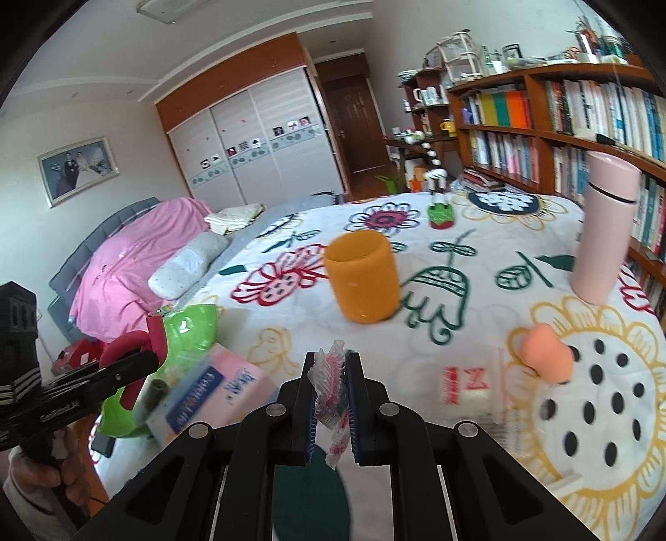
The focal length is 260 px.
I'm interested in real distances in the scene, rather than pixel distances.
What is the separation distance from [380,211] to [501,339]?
38.1 centimetres

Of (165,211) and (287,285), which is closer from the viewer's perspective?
(287,285)

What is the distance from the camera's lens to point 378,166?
187.21 inches

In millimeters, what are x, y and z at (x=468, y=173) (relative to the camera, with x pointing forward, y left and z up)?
(1327, -836, 751)

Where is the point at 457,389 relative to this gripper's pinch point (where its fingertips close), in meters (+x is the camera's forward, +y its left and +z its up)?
(0.020, -0.081, -0.028)

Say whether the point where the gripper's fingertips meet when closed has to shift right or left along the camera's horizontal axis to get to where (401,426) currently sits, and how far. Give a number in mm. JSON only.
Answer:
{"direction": "right", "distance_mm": 19}

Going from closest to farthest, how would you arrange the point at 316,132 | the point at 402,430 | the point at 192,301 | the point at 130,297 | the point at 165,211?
1. the point at 402,430
2. the point at 192,301
3. the point at 130,297
4. the point at 165,211
5. the point at 316,132

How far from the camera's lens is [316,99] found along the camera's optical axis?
8.924ft

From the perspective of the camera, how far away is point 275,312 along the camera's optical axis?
34.0cm

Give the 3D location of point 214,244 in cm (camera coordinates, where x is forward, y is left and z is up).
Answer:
(166.5, 85.8, 34.6)

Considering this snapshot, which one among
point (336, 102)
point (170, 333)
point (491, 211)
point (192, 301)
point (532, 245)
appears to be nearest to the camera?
point (532, 245)

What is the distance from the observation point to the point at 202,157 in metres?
3.054

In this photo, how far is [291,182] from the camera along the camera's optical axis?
3.351m

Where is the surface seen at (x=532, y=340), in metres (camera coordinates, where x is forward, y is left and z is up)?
(0.155, -0.155, -0.037)

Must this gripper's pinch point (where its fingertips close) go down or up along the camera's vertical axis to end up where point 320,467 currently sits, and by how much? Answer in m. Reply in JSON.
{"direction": "down", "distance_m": 0.097}

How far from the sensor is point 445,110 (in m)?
1.565

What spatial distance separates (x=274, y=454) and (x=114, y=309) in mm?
1558

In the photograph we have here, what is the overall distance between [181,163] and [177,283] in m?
2.960

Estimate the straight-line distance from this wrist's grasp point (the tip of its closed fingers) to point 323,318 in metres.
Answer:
0.172

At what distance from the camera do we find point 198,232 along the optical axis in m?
1.918

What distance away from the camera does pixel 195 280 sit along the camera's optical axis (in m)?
1.421

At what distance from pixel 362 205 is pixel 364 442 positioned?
21.86 inches

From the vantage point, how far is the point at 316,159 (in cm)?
316.8

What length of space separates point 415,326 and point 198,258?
62.92 inches

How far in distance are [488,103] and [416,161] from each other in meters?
1.522

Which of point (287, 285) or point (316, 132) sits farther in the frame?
point (316, 132)

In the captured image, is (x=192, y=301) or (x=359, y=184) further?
(x=359, y=184)
